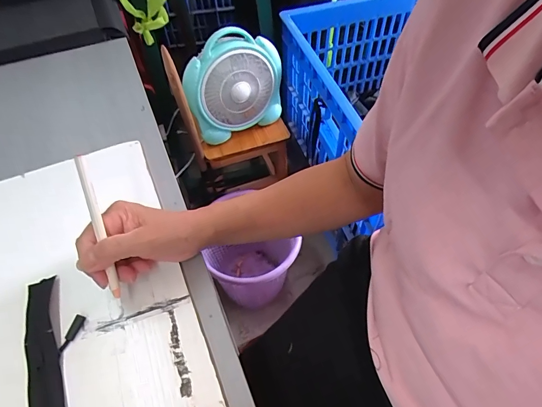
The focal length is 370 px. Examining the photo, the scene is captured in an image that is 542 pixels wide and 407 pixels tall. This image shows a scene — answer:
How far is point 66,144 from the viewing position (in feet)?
2.758

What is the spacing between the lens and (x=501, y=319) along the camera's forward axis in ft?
0.796

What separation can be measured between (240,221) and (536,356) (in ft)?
0.907

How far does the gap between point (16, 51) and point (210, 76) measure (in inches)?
13.83

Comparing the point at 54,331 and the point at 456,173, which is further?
the point at 54,331

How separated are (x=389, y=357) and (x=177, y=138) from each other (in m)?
1.101

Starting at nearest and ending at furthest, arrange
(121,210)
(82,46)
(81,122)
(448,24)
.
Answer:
(448,24)
(121,210)
(82,46)
(81,122)

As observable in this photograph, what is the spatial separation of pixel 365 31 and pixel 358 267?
854mm

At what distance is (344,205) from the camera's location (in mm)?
444

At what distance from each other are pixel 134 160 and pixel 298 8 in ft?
2.149

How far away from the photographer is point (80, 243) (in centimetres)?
34.1

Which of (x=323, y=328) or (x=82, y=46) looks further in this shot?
(x=82, y=46)

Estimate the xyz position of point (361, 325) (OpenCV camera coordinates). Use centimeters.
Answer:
(11.9, 16.1, 49.2)

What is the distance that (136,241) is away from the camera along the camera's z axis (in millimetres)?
335

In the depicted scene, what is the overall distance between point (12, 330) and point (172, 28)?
1.348 m

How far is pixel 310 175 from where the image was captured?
0.440m

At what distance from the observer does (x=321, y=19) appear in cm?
100.5

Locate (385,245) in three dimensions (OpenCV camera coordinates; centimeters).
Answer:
(12.8, 4.7, 41.7)

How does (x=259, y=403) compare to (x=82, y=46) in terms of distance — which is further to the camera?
(x=82, y=46)

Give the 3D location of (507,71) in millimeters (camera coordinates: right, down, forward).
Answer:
(123, -68, 195)

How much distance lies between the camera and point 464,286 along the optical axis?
262mm

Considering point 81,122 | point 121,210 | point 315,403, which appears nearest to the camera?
point 121,210

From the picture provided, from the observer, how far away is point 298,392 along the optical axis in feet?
1.607
